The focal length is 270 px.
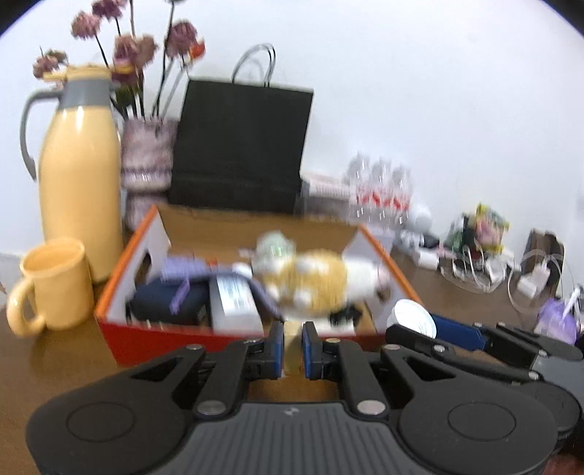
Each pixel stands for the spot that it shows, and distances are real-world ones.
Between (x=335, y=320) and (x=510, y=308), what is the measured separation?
535 millimetres

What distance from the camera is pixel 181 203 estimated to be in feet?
1.677

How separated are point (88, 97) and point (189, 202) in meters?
0.304

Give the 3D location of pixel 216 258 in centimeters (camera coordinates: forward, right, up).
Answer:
(39.7, -11.4, 0.8)

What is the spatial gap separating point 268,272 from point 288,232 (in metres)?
0.130

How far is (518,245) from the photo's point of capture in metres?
0.851

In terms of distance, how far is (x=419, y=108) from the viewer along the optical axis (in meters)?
0.586

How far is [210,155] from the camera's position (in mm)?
477

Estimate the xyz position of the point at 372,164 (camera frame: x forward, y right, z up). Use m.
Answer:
(0.638, 0.204, 0.253)

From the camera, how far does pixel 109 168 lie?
29.9cm

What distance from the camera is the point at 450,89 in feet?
1.842

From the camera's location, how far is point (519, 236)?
83.3cm

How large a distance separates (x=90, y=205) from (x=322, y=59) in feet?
1.893

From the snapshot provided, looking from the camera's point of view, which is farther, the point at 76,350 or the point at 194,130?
the point at 194,130

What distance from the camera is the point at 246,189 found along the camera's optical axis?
51.6 cm

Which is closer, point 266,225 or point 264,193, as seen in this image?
point 266,225

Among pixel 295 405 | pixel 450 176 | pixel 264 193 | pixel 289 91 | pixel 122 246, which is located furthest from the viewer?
pixel 450 176
